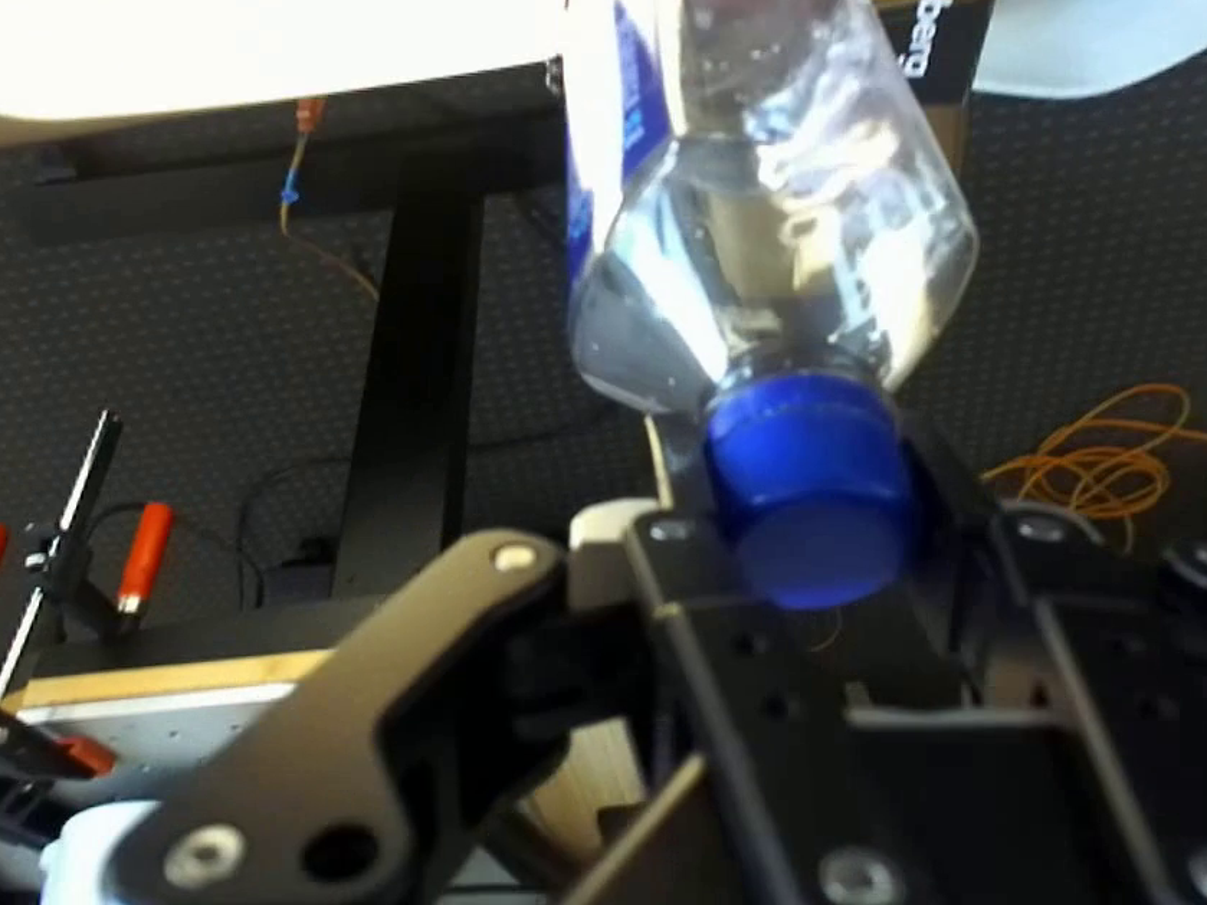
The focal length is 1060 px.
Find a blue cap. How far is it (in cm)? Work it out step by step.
Location: (813, 489)
Endpoints: (789, 374), (839, 605)
Apparent span = √((839 - 789)² + (605 - 374)²) = 236 px
True span ≈ 3.6 cm
Depth = focal length · true span / apparent span = 1060 · 3.6 / 236 = 16.2 cm
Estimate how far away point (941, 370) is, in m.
1.534
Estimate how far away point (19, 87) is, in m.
0.641
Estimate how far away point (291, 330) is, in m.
1.401
